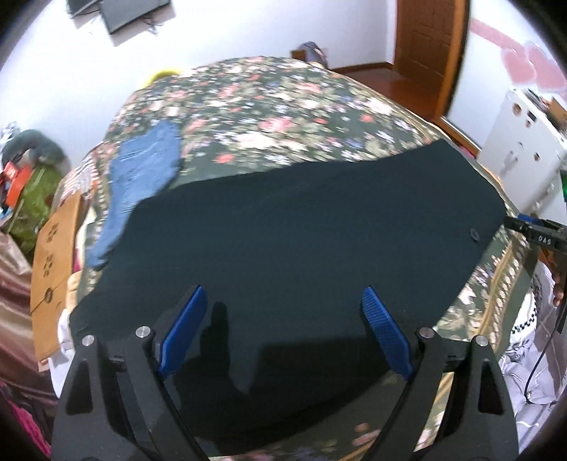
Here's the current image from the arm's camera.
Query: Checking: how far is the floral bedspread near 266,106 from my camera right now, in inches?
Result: About 15.4 inches.
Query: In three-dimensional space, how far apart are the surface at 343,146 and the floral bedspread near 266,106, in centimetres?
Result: About 18.8 centimetres.
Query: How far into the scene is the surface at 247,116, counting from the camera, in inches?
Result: About 14.8 inches.
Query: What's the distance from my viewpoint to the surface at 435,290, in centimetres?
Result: About 14.2 centimetres.
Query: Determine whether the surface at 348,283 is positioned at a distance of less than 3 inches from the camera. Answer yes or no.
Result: No.
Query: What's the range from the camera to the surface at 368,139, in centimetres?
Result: About 32.2 centimetres.
